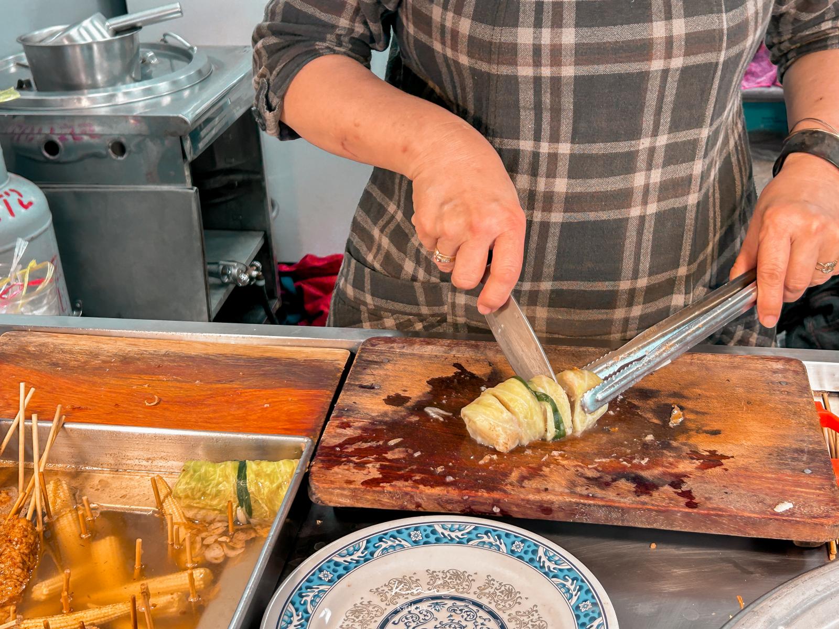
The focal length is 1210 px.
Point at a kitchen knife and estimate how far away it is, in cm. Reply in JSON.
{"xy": [518, 342], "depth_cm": 102.9}
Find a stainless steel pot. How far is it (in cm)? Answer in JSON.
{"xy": [82, 61], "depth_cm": 170.2}
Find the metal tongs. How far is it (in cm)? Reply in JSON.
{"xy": [669, 339], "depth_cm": 100.3}
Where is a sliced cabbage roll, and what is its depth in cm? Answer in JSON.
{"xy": [531, 411], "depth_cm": 97.2}
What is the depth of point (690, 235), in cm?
115.7
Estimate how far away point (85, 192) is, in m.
1.75
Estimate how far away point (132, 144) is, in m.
1.70
